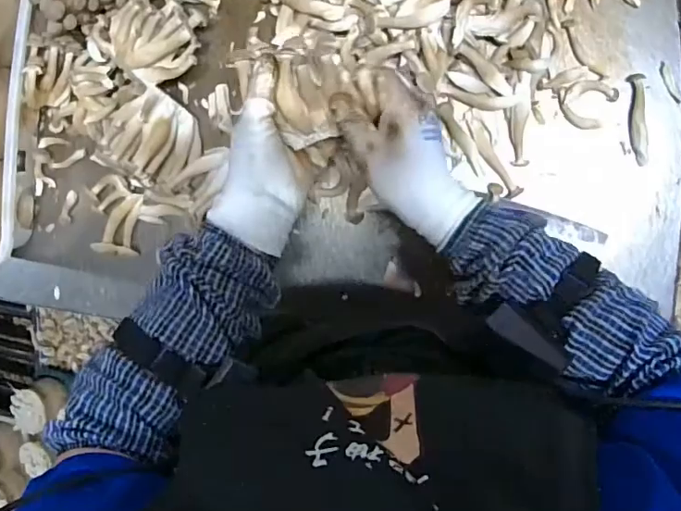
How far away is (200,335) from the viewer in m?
0.41

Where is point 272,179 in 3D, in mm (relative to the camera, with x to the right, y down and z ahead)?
(-53, -59, 439)

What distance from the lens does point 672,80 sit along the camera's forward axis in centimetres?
59.9

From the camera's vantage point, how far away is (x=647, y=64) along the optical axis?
60.8cm

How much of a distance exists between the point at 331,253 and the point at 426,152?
0.28 m

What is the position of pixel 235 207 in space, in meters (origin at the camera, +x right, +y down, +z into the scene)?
(-0.081, -0.037, 0.432)

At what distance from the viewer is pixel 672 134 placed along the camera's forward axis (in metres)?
0.61

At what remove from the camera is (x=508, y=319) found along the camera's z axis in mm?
397

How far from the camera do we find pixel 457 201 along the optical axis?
0.45 metres

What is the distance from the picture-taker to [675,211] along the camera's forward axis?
627 millimetres

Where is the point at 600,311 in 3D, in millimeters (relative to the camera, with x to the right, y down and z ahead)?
(193, 46, 390)

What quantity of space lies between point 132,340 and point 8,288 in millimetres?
470

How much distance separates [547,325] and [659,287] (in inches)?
14.00

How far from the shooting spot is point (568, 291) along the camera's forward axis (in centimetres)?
40.5

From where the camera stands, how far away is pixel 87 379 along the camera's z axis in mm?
400
